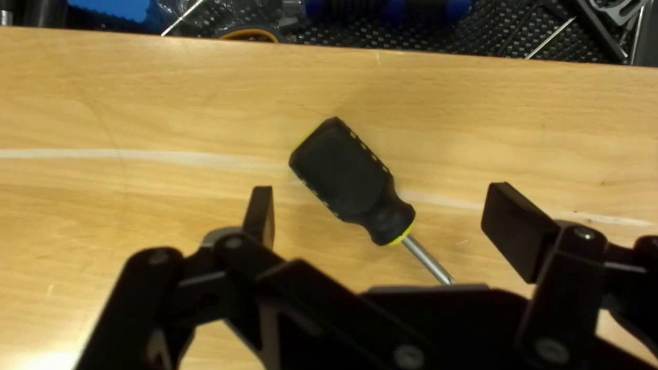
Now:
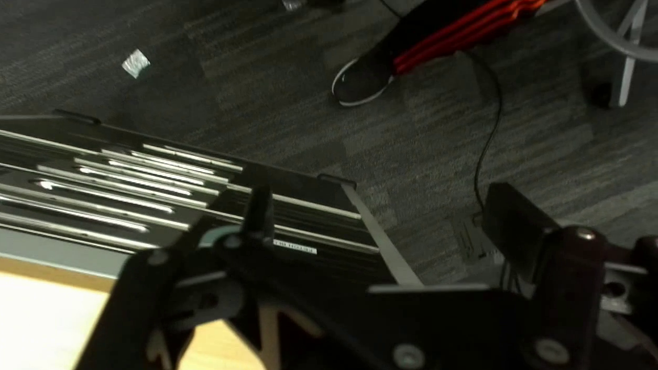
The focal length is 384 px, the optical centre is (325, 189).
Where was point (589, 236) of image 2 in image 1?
on the gripper
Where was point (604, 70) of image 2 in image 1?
out of view
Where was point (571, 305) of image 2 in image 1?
on the gripper
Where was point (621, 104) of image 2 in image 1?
out of view
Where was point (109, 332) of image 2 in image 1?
on the gripper
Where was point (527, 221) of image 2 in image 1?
on the gripper
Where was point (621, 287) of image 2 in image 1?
on the gripper
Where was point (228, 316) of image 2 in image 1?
on the gripper
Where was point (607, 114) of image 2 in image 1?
out of view
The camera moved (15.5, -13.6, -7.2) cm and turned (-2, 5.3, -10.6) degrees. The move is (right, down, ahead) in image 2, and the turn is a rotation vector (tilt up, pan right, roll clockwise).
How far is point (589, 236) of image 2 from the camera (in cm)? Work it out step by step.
Same point in image 1: it moves with the camera, so can't triangulate
Estimated depth: about 11.8 cm
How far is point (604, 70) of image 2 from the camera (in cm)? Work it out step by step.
Same point in image 1: out of view, so can't triangulate
Estimated depth: about 117.1 cm
